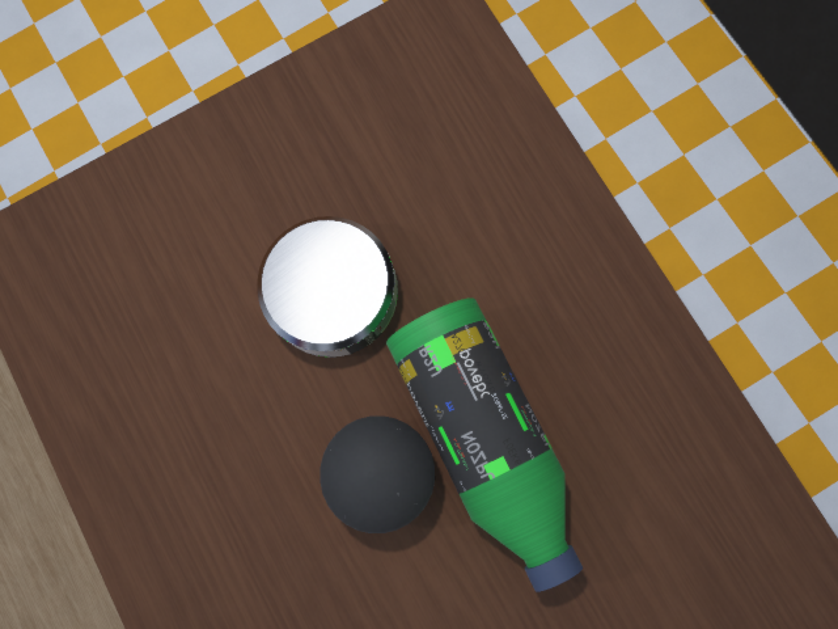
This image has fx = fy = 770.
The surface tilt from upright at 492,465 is 78°.
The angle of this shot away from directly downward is 12°.
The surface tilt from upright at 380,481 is 79°.
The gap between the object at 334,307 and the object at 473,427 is 1.2 cm.
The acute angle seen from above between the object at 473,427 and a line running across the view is 64°.
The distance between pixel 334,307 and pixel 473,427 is 11.3 cm.
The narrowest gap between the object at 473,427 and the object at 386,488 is 0.4 cm.
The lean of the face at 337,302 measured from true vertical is 90°.
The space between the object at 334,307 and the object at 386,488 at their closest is 4.4 cm.
